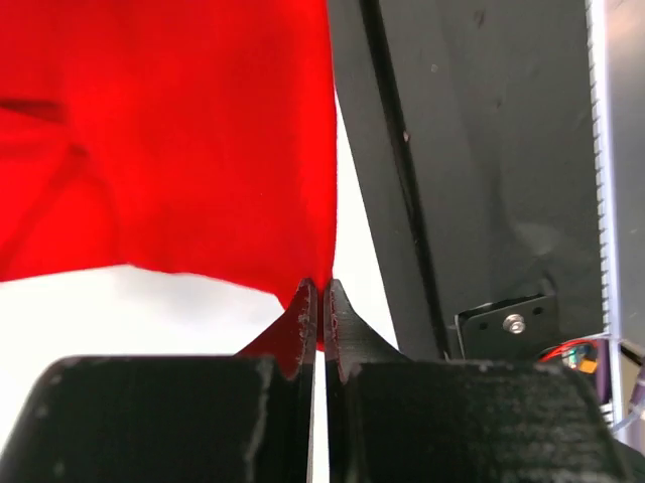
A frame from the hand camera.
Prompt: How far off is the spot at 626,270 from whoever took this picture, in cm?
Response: 28.2 centimetres

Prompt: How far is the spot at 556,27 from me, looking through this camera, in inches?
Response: 9.2 inches

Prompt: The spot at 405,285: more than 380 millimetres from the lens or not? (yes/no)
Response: no

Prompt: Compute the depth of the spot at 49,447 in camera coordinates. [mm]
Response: 30 millimetres

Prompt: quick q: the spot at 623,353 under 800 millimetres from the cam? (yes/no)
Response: yes

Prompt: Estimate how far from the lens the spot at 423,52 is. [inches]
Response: 9.2 inches

